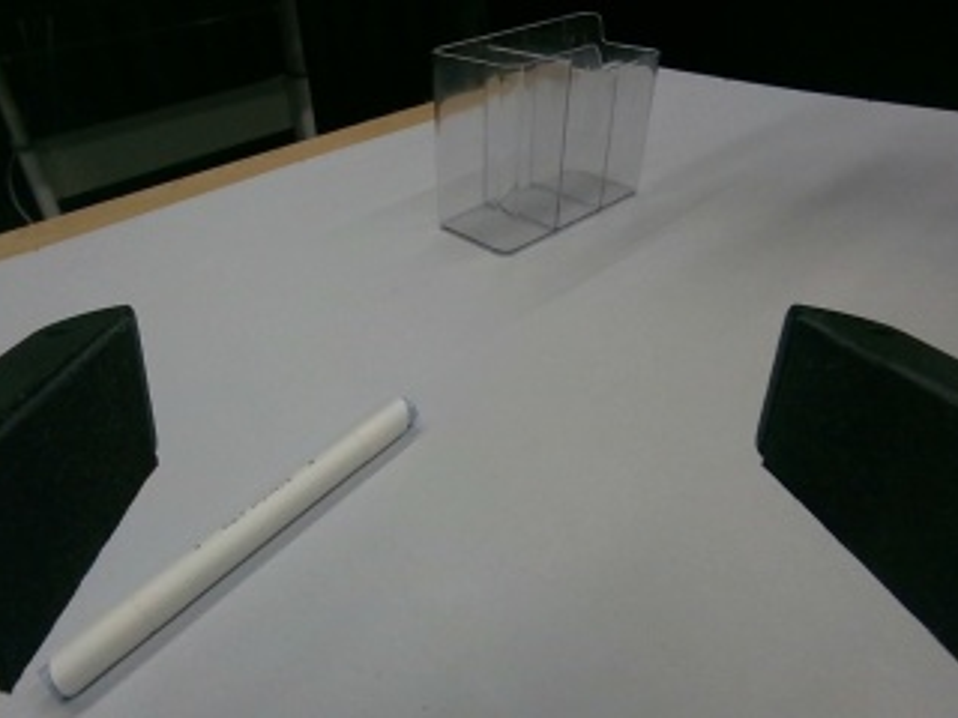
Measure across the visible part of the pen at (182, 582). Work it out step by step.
Physical size: about 14.4 cm
Opposite edges: (53, 685), (409, 402)
Size in the image = sqrt((409 - 53)^2 + (685 - 402)^2) = 455 px
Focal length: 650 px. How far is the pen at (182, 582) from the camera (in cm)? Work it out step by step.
Depth = focal length * physical size / size in the image = 650 * 14.4 / 455 = 20.6 cm
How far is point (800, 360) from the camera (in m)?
0.084
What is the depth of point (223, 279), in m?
0.376
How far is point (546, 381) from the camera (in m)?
0.280
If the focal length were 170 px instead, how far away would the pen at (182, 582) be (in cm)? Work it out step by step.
Depth = focal length * physical size / size in the image = 170 * 14.4 / 455 = 5.4 cm
